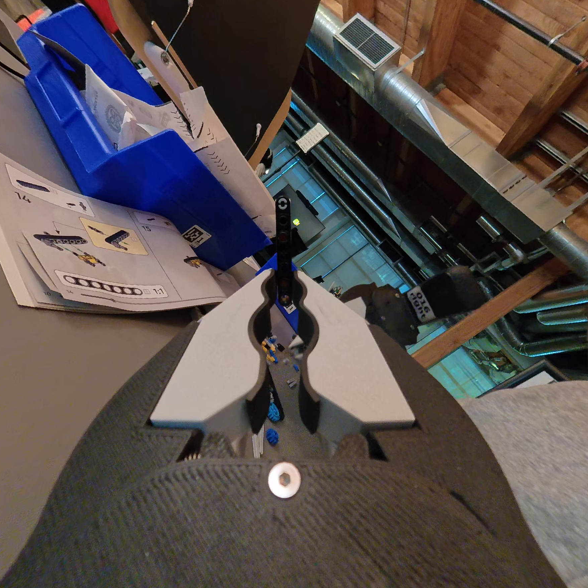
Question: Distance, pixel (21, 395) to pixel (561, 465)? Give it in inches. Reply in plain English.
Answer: Between pixel (21, 395) and pixel (561, 465), the distance is 14.0 in.

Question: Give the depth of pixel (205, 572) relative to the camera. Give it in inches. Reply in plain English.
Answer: Judging by eye, pixel (205, 572) is 1.5 in from the camera.

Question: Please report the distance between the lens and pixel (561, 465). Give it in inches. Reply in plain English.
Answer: Pixel (561, 465) lies at roughly 8.6 in from the camera.

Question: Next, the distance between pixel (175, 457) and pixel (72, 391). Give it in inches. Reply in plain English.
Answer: Pixel (175, 457) and pixel (72, 391) sit about 4.0 in from each other.

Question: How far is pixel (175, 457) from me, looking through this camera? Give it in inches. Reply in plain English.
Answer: The estimated depth of pixel (175, 457) from the camera is 2.2 in.

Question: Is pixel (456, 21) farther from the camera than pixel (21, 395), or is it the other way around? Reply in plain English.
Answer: From the camera's viewpoint, the farther of pixel (456, 21) and pixel (21, 395) is pixel (456, 21).

